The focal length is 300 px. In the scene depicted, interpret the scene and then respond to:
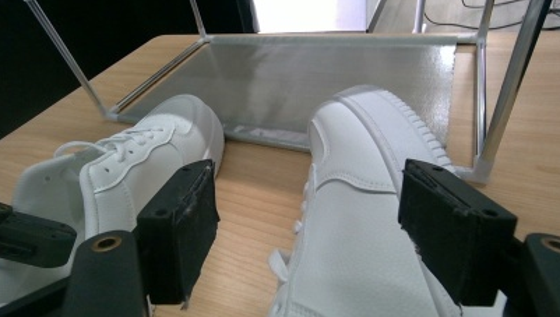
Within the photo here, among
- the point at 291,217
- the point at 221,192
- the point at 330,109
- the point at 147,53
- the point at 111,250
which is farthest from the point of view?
the point at 147,53

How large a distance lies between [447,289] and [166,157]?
241 millimetres

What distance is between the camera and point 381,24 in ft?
6.698

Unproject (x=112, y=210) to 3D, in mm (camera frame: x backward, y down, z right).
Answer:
(-226, 39, -125)

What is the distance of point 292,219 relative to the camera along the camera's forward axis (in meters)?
0.265

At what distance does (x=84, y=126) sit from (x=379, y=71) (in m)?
0.430

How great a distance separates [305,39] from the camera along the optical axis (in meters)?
0.514

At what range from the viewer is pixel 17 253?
0.191 m

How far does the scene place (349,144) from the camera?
18.3 centimetres

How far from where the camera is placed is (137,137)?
264mm

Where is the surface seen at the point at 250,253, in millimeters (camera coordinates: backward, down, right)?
(-249, 78, -24)

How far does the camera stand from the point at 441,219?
0.076 m

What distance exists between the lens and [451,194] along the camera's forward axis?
0.250 feet

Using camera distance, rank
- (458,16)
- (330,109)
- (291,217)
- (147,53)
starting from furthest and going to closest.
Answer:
(458,16), (147,53), (291,217), (330,109)

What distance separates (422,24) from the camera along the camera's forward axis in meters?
1.729

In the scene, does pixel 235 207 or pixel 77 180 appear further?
pixel 235 207

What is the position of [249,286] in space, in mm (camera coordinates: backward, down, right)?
(-229, 97, -23)

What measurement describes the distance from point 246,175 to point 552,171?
26.9cm

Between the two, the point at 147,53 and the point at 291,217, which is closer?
the point at 291,217

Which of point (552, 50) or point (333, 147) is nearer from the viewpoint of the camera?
point (333, 147)

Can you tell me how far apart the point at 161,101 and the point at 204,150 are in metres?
0.205

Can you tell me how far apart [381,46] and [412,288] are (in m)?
0.409

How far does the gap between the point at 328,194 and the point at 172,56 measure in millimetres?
514
